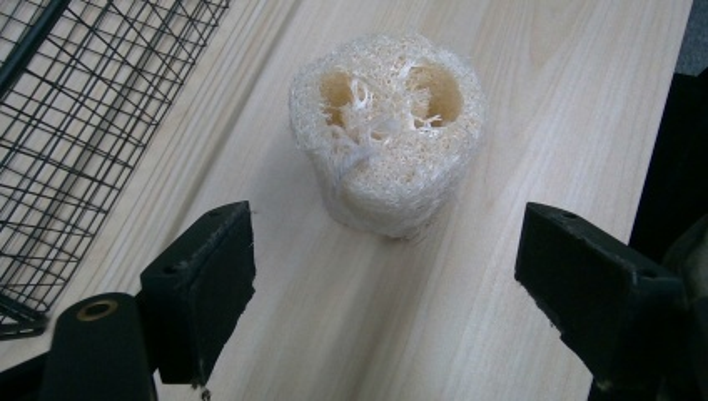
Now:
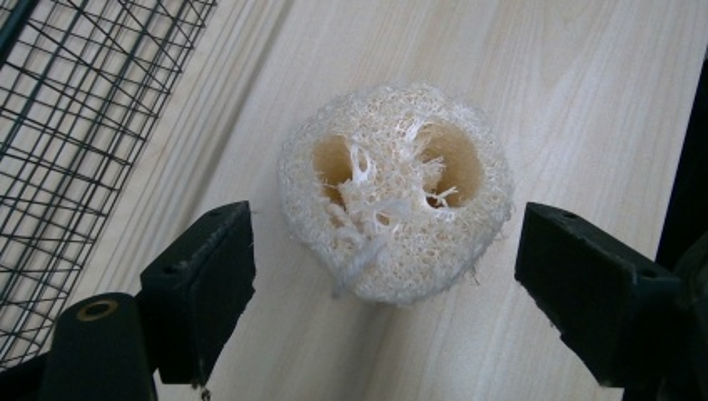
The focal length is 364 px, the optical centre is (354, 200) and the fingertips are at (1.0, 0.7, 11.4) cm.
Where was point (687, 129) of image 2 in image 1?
[664, 109]
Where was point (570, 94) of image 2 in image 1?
[556, 74]
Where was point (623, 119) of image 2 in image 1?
[605, 98]
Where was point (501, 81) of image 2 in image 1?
[493, 61]
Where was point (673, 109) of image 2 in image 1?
[652, 90]
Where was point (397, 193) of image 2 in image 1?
[388, 114]
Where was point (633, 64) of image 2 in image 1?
[615, 49]
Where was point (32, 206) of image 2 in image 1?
[37, 201]
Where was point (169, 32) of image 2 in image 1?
[185, 30]
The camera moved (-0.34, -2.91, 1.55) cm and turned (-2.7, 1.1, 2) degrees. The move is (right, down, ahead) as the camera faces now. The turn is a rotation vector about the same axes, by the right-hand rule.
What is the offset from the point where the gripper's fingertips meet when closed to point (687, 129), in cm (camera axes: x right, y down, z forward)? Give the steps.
In image 1: (664, 109)
Lens distortion: small
With the camera's turn undone = (664, 109) rotated by (2.7, -1.1, -2) degrees = (653, 81)
Shift in y = 81 - 129 = -48 px
Pixels from centre = 81 - 200 = -119 px
Depth = (focal length · move down - pixels from centre · move ahead) / shift = (364 · (-2.91) - (-119) · 1.55) / (-48) = (-1059.24 - (-184.45)) / (-48) = -874.79 / (-48) = 18.2 cm
Right of the camera ≈ 16.8 cm
Down from the camera ≈ -3.6 cm
From the fingertips = (right, down, depth) - fingertips = (16.8, -3.6, 18.2) - (1.0, 0.7, 11.4) = (15.8, -4.3, 6.8) cm
If I closed now, would that point be between the fingertips? no
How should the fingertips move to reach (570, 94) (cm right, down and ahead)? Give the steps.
In image 1: (556, 74)
Lens distortion: small
With the camera's turn undone = (556, 74) rotated by (2.7, -1.1, -2) degrees = (546, 49)
Shift in y = 49 - 94 = -45 px
Pixels from centre = 49 - 200 = -151 px
Depth = (focal length · move down - pixels from centre · move ahead) / shift = (364 · (-2.91) - (-151) · 1.55) / (-45) = (-1059.24 - (-234.05)) / (-45) = -825.19 / (-45) = 18.3 cm
Right of the camera = (x - centre x) · depth / focal length = (570 - 354) · 18.3 / 364 = 10.9 cm
Down from the camera = (y - centre y) · depth / focal length = (94 - 200) · 18.3 / 364 = -5.3 cm
From the fingertips = (right, down, depth) - fingertips = (10.9, -5.3, 18.3) - (1.0, 0.7, 11.4) = (9.9, -6.0, 6.9) cm
If I closed now, would that point be between the fingertips? no
